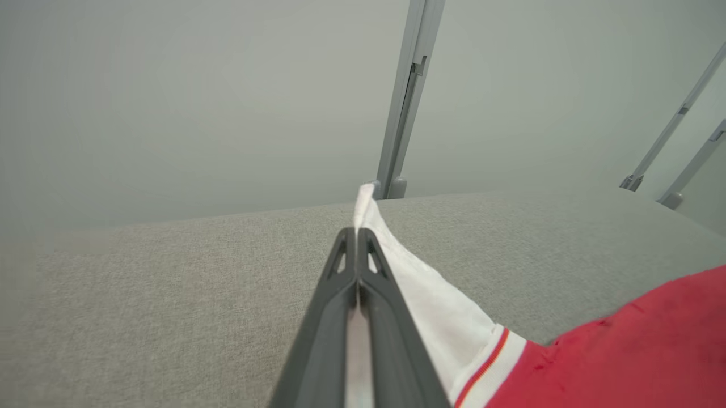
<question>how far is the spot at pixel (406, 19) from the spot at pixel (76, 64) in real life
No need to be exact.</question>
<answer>approximately 506 millimetres</answer>
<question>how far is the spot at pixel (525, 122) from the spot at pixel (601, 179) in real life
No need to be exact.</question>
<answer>approximately 526 millimetres</answer>
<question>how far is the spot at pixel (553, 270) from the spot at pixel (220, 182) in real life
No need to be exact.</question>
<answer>approximately 544 millimetres</answer>
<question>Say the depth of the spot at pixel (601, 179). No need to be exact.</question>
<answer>approximately 980 millimetres</answer>
